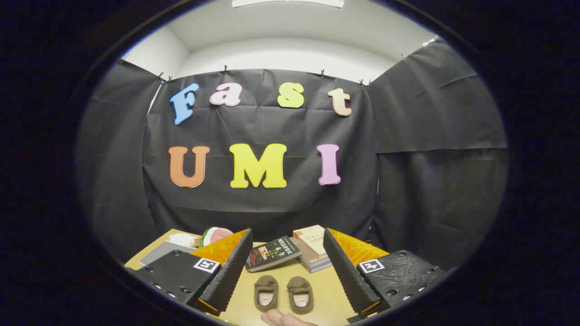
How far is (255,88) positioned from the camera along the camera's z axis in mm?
885

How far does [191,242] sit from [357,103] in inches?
61.51

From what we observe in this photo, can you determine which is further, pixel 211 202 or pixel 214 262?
pixel 211 202

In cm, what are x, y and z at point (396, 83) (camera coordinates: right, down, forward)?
(72.7, -67.6, 66.8)

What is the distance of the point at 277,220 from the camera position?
2.801 feet

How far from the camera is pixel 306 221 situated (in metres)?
0.90

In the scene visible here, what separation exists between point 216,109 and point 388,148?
1.25 metres

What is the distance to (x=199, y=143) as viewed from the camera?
0.81m

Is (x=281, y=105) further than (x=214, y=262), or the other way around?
(x=281, y=105)

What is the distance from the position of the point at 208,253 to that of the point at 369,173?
3.716 feet

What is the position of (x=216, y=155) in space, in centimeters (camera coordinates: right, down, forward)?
(-49.2, -7.3, 82.8)

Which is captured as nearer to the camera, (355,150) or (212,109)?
(212,109)

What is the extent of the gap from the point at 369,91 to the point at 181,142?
158.7 cm

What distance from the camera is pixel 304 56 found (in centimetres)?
97.7

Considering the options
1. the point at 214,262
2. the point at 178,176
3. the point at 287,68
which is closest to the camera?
the point at 214,262

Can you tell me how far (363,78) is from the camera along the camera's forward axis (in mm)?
1064

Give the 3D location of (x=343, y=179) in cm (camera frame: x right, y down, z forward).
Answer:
(34.2, 10.8, 97.8)

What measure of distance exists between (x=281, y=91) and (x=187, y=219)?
1.23 m

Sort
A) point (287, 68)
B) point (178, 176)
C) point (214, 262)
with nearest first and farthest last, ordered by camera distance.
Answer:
point (214, 262)
point (178, 176)
point (287, 68)

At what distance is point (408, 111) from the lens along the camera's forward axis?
0.64 meters

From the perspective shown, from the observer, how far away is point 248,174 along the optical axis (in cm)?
86.0

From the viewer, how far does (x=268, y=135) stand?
89.7 centimetres

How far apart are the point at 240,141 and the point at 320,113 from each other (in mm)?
588
